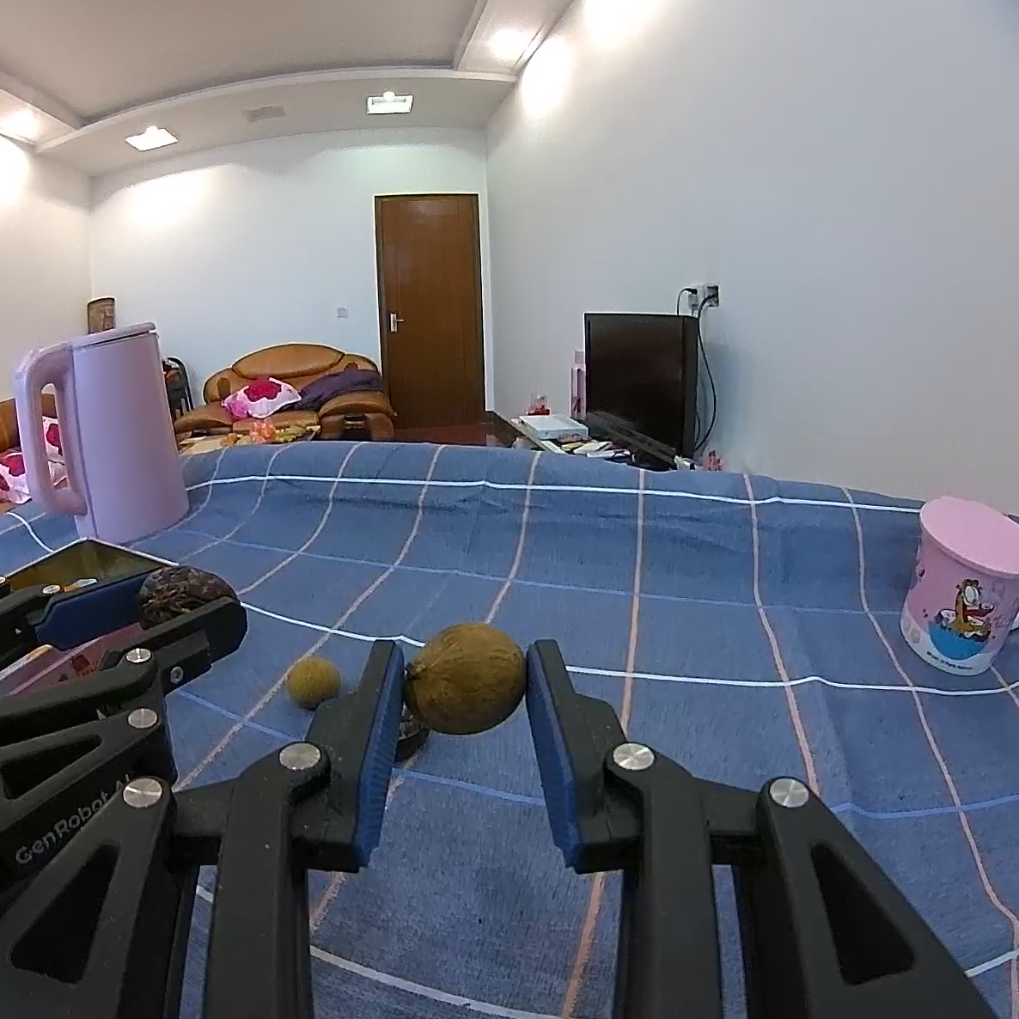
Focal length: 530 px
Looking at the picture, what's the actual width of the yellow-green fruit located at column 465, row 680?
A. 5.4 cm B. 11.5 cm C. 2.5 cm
C.
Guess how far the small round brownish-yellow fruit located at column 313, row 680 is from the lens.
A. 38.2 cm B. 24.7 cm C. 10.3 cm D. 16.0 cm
B.
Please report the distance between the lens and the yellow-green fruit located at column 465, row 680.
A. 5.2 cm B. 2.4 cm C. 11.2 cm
C.
